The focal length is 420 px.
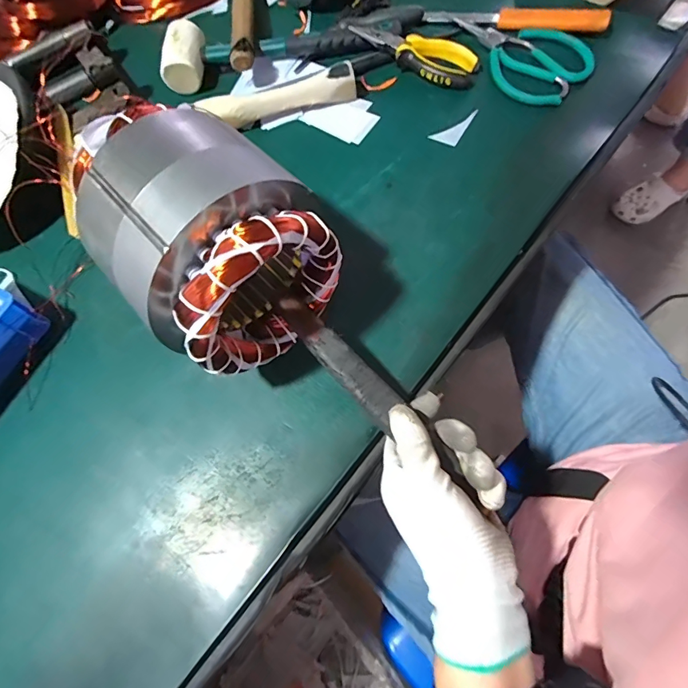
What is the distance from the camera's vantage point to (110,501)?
351mm

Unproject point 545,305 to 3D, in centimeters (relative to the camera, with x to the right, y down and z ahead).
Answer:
(27.5, -5.2, 57.7)

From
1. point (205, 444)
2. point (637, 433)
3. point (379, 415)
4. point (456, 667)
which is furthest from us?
point (637, 433)

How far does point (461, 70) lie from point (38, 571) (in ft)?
2.09

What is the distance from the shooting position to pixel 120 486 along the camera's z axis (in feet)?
1.17

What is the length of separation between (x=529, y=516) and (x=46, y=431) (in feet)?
1.51

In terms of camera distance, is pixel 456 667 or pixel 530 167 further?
pixel 530 167

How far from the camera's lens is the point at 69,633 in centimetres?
31.4

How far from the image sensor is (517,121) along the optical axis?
0.45 metres

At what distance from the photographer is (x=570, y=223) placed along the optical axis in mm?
1246

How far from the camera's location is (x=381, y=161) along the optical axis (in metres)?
0.45

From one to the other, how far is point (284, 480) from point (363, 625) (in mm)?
360

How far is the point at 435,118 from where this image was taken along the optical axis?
465 mm

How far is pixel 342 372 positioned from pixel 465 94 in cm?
35.8

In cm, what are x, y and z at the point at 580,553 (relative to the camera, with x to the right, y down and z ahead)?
(18.4, 16.4, 33.0)

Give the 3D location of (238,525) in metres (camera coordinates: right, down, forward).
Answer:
(-0.083, 0.144, 0.336)

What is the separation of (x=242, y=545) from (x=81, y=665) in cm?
13.6

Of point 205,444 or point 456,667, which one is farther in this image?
point 205,444

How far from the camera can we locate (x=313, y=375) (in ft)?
1.22

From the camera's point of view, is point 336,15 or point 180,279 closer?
point 180,279

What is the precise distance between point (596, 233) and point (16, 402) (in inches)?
55.09

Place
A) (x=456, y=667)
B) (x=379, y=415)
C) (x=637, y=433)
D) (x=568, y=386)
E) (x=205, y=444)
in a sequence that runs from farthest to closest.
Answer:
(x=568, y=386) > (x=637, y=433) > (x=205, y=444) > (x=379, y=415) > (x=456, y=667)

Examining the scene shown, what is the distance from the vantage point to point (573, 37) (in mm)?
478
